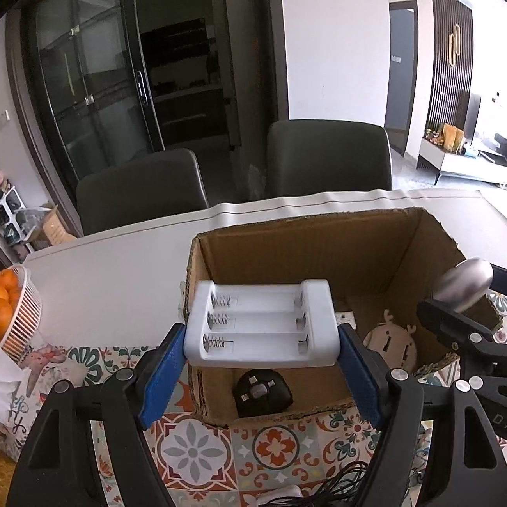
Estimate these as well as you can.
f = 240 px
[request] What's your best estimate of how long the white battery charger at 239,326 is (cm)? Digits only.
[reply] 7.4
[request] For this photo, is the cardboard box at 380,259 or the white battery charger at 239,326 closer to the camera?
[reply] white battery charger
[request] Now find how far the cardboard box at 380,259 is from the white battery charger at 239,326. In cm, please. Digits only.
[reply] 20.7
